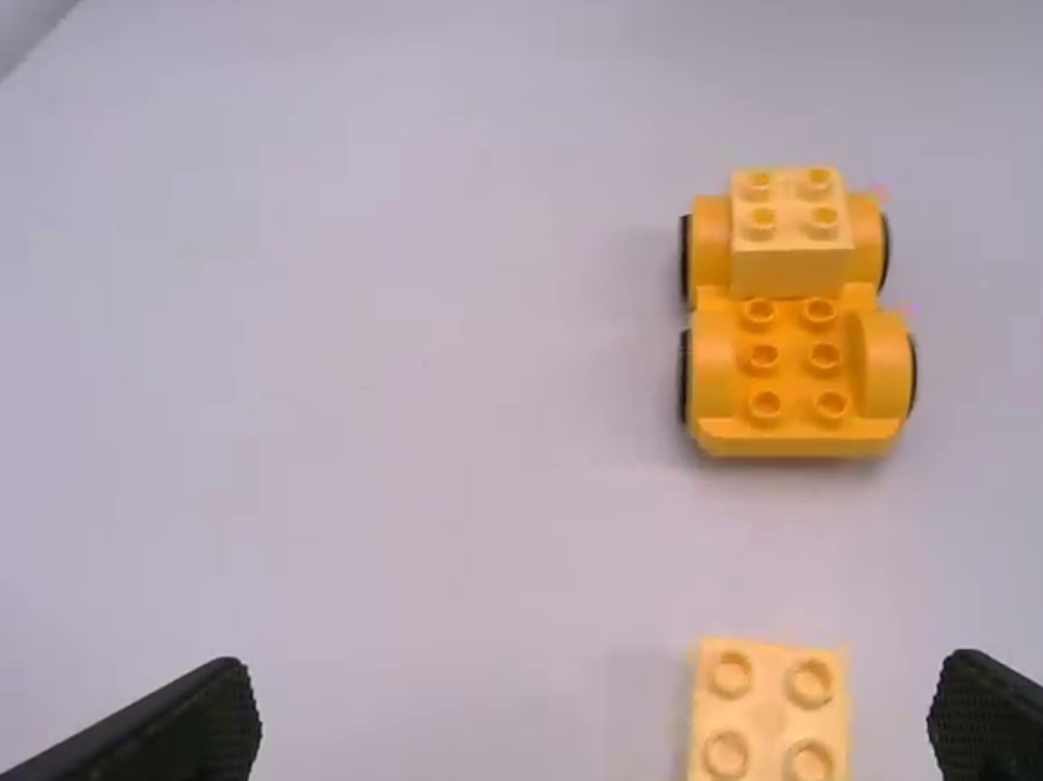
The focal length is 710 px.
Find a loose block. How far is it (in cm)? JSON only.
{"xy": [767, 747], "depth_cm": 13.9}
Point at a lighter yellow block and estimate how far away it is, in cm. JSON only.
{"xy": [789, 237], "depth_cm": 19.0}
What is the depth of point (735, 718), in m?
0.142
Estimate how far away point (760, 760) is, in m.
0.138
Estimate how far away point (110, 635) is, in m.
0.192
